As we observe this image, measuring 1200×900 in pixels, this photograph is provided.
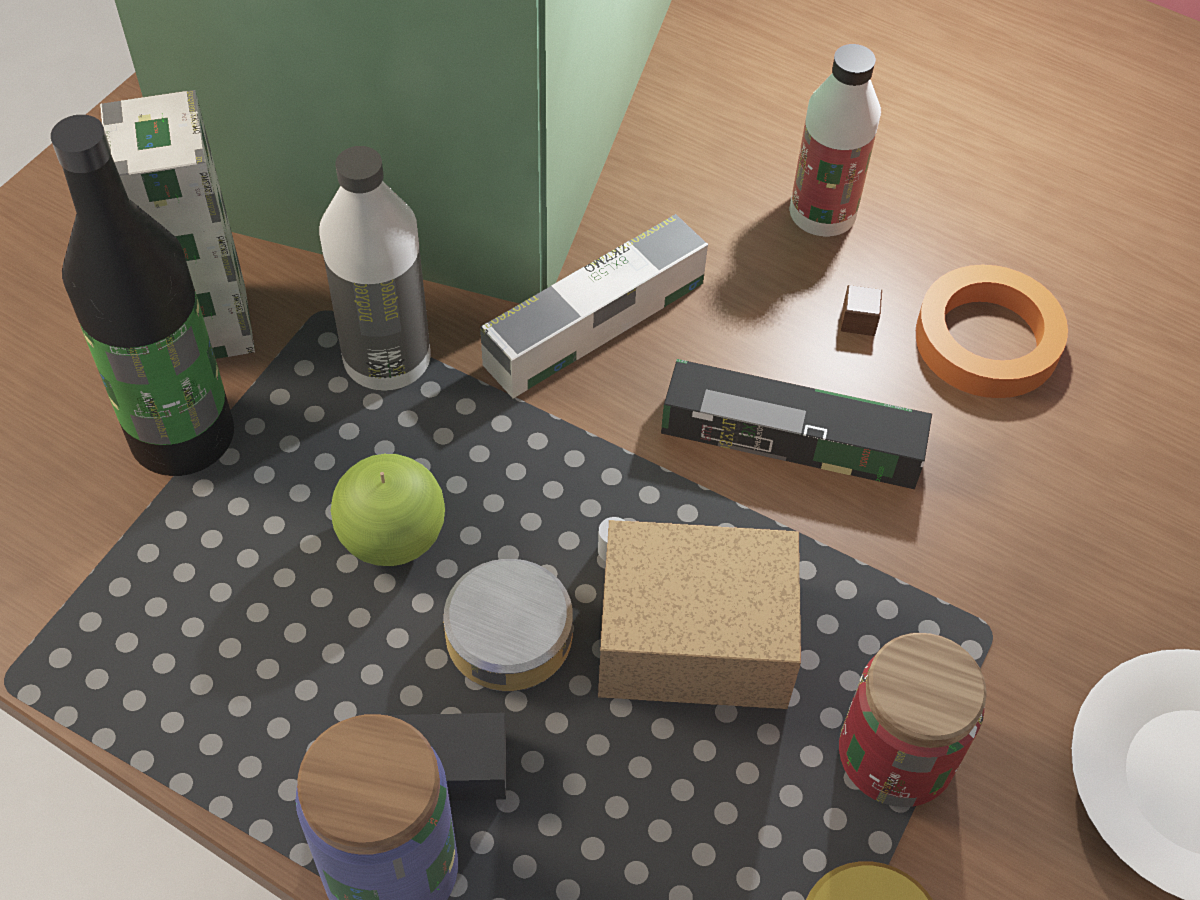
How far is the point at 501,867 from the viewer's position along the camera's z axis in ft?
3.179

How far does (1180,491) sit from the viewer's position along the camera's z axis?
1137 mm

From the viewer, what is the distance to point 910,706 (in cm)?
92.1

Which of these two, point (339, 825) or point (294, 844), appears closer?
point (339, 825)

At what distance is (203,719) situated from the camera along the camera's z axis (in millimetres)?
1019

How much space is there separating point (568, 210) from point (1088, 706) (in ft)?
1.724

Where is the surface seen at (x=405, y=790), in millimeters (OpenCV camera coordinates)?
(-104, 183, 841)

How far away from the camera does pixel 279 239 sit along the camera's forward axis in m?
1.243

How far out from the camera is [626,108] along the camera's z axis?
1.339m

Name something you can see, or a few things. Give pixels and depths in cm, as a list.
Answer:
- jar [912,719]: 91.6 cm

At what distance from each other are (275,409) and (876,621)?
46.1cm

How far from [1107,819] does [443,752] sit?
417mm

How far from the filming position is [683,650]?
977 mm

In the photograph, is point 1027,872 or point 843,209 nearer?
point 1027,872

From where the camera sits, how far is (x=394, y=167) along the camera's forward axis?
113.3cm

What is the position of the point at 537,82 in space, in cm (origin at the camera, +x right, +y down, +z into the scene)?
(-4.1, -24.0, 102.4)

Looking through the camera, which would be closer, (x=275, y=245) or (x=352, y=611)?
(x=352, y=611)

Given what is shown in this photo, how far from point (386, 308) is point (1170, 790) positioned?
0.610m
